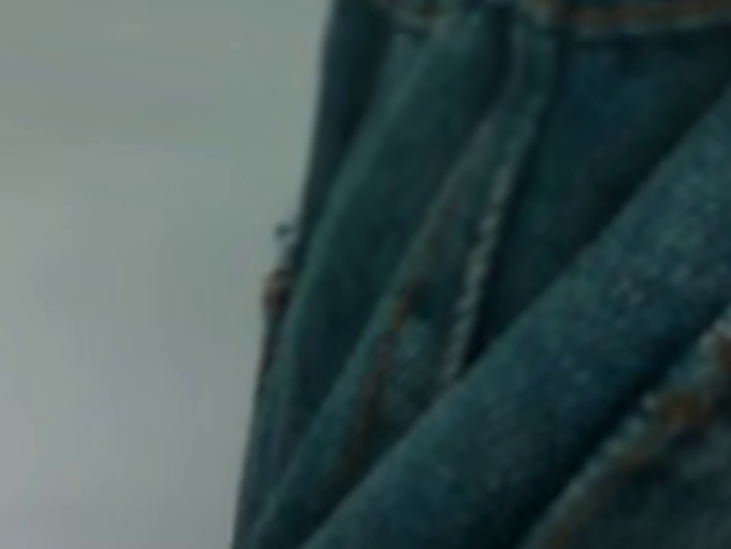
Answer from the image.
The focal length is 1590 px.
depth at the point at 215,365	14.3 in
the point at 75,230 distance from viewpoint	15.8 in
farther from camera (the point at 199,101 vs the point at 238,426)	the point at 199,101
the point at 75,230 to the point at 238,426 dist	3.3 in
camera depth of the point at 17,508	12.1 in
